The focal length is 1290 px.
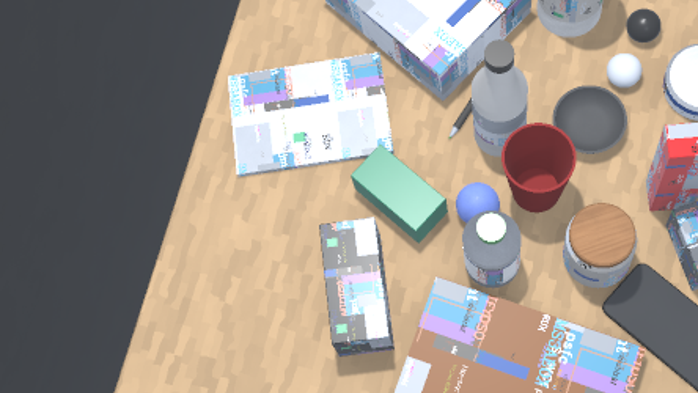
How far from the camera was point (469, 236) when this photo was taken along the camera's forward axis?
1.366 meters

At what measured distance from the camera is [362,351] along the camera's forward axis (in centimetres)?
143.8

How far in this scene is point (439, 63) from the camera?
1459 millimetres

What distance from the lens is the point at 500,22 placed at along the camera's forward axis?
149.2cm

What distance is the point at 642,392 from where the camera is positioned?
4.615 feet

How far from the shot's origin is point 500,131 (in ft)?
4.662

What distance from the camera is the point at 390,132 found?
1517 mm

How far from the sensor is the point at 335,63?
1.551 metres
